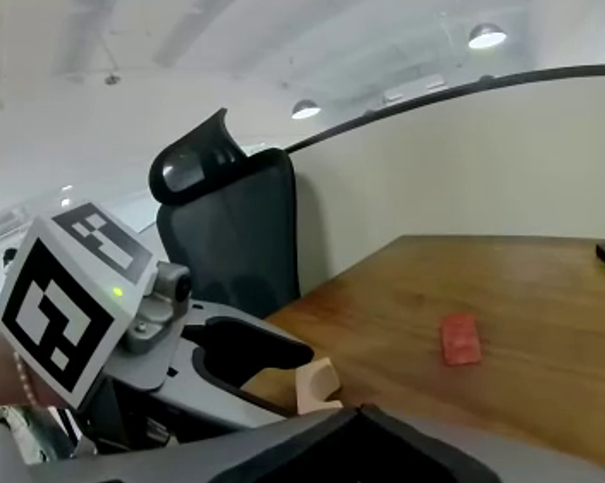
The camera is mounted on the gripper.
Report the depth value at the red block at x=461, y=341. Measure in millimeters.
172mm
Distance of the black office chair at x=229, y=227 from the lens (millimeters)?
691mm
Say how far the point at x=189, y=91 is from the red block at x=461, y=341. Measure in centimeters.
530.6cm
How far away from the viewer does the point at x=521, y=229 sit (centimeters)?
38.6cm
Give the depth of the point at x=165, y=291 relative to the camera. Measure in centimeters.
15.6cm
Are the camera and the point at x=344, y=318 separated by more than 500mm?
no
